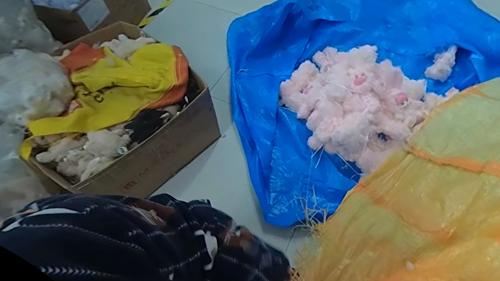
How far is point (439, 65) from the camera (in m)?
1.149
